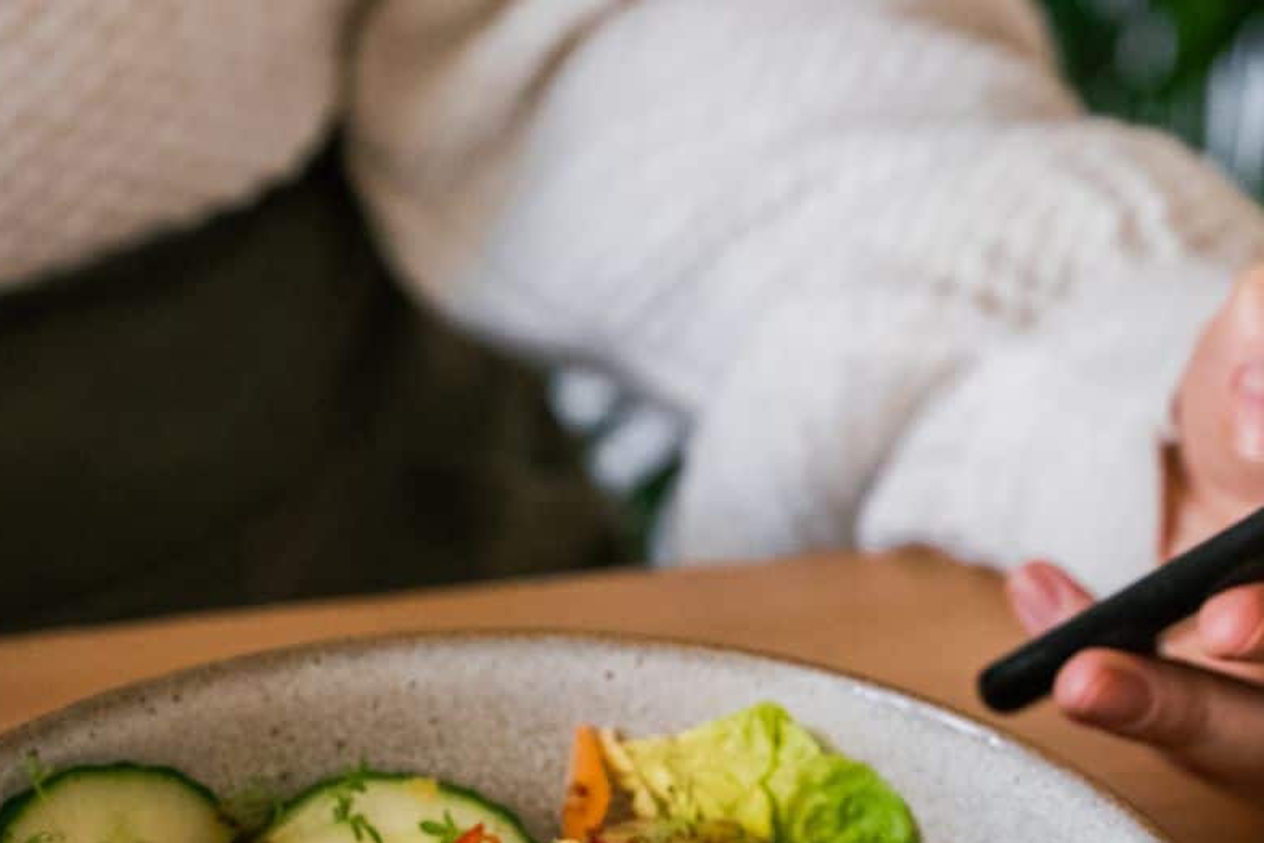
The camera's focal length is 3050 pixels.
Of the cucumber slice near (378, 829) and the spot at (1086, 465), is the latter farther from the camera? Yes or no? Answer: Yes
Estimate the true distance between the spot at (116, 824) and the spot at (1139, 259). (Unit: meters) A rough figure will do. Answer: 0.30
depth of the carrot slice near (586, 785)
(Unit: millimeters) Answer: 524
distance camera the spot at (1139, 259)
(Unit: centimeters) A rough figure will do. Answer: 69
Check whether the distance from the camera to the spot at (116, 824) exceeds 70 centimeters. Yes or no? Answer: No
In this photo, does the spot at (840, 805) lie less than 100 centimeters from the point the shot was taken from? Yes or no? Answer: Yes
